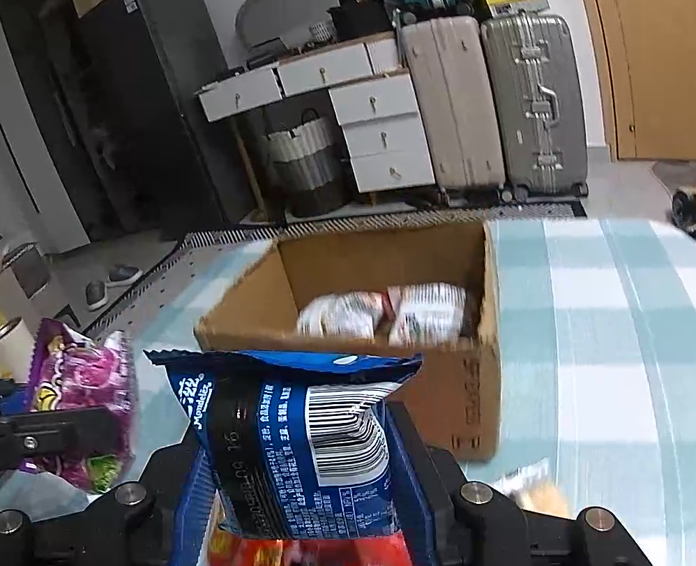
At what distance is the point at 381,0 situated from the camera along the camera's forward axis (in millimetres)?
1449

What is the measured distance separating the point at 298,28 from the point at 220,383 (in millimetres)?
2152

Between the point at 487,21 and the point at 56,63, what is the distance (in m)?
2.27

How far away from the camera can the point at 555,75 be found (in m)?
1.30

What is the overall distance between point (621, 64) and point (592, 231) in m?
1.78

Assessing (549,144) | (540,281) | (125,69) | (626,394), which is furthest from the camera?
(125,69)

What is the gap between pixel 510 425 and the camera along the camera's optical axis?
0.897ft

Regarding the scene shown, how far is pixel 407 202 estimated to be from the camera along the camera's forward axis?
184.5 centimetres

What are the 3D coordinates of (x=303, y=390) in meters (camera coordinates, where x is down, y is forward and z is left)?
(0.024, 0.093, 0.010)

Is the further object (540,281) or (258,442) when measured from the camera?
(540,281)

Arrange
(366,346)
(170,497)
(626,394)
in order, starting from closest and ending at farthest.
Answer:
(170,497) → (366,346) → (626,394)

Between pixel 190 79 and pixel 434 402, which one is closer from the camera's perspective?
pixel 434 402

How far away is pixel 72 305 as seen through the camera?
186.8 cm

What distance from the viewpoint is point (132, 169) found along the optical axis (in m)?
2.12

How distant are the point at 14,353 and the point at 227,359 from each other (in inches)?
28.51

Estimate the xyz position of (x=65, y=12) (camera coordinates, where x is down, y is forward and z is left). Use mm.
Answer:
(-1538, 1616, 1484)

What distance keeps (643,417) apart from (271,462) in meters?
0.28

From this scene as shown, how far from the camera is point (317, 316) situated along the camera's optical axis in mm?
347

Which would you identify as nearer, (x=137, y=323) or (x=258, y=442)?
(x=258, y=442)

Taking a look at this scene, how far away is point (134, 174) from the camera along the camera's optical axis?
213.3cm

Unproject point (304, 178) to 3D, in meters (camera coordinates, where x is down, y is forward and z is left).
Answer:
(-0.476, 1.903, 0.192)

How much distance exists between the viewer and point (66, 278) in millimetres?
2262
